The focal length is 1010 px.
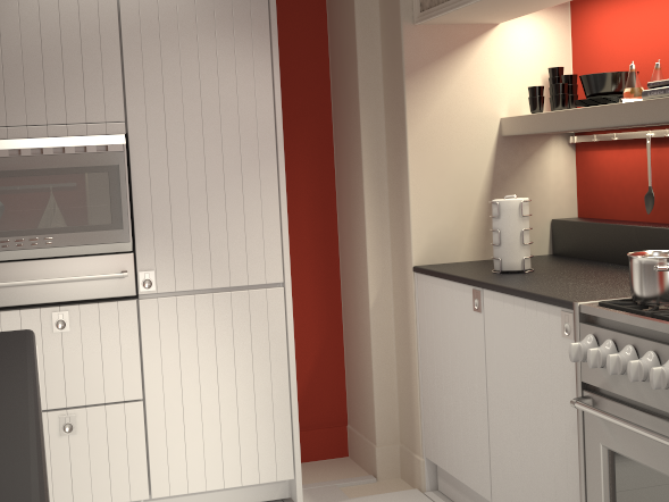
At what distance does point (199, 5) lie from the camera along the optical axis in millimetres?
4084

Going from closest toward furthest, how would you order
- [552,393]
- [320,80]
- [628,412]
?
[628,412]
[552,393]
[320,80]

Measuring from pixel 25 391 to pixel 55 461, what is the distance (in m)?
2.00

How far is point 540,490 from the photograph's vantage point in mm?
3522

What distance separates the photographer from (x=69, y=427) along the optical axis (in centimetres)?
406

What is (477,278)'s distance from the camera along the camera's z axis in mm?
3901

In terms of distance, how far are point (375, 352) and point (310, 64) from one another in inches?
57.6

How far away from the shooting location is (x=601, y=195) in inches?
177

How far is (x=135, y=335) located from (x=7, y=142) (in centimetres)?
92

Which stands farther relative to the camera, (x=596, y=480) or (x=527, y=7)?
(x=527, y=7)

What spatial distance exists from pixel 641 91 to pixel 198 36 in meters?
1.75

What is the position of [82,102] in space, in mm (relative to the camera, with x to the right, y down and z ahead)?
(-1006, -591, 3973)

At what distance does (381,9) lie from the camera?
461 centimetres

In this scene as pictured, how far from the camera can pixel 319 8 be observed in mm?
4992

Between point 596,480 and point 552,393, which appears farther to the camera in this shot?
point 552,393

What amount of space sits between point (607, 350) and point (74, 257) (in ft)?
6.99

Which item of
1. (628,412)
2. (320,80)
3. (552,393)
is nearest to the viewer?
(628,412)

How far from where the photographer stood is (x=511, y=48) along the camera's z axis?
455cm

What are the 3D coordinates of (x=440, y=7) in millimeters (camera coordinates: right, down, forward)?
(434, -1003, 4143)

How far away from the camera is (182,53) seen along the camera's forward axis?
408 cm

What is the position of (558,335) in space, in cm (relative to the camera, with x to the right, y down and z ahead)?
(73, 28, 332)

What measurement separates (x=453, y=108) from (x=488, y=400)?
136 centimetres

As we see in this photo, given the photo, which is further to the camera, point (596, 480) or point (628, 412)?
point (596, 480)
